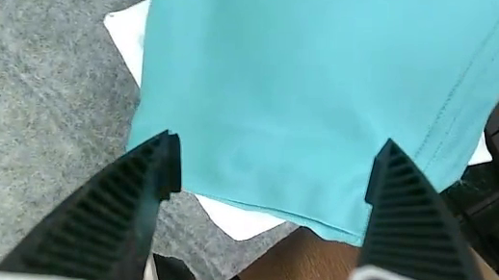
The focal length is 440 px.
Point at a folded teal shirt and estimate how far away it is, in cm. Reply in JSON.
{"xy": [310, 46], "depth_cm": 20.4}
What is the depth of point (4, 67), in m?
0.238
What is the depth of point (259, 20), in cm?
20.0
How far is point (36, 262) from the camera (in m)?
0.082
